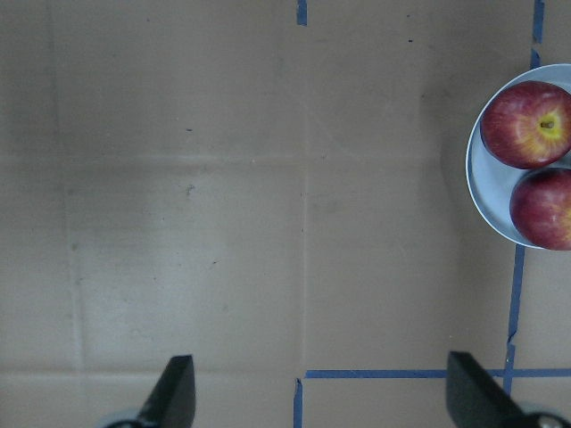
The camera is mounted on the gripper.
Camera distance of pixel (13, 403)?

46.7 cm

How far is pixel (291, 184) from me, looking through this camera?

43.4 cm

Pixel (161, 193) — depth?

43.4 cm

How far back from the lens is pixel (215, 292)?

45.1 cm

